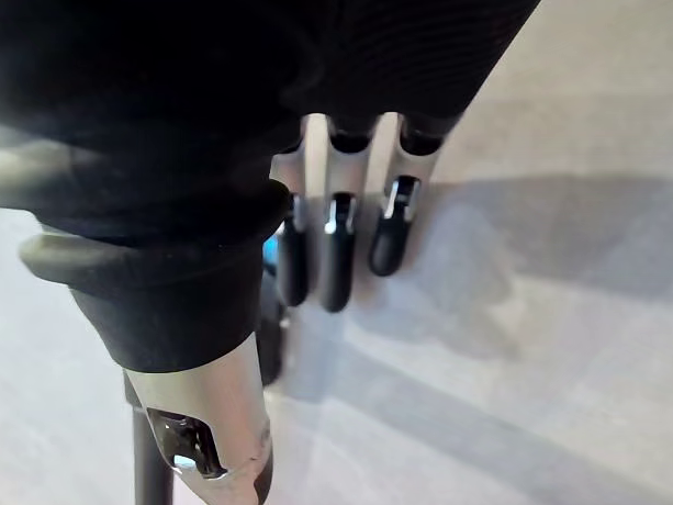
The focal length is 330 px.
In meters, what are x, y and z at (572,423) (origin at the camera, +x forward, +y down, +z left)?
(0.143, 0.073, -0.100)

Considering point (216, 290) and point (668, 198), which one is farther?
point (668, 198)

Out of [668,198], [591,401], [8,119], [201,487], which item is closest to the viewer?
[8,119]

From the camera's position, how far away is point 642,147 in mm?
116

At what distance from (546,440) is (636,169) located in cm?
11.5

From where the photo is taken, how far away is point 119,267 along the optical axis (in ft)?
0.181

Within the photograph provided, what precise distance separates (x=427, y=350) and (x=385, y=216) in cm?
6.6

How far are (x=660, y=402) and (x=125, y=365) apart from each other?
7.35 inches

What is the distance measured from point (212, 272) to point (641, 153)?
0.142 meters

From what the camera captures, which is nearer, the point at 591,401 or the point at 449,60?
the point at 449,60

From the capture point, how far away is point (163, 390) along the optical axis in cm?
7.6

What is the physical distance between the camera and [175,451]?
0.085 metres

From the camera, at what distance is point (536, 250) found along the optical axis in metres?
0.133

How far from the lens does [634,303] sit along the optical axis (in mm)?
127

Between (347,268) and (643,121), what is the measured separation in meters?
0.114

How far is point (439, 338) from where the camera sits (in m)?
0.150

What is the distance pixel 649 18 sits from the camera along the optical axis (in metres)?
0.106

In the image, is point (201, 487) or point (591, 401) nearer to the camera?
point (201, 487)

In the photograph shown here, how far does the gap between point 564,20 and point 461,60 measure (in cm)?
7.9

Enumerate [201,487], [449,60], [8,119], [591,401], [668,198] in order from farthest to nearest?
[591,401] > [668,198] > [201,487] > [449,60] > [8,119]

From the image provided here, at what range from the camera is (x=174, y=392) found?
0.077 meters

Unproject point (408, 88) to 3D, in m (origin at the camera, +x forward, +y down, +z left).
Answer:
(0.069, -0.033, -0.015)

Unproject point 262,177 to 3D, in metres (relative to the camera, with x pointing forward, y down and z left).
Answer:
(0.063, -0.014, 0.014)
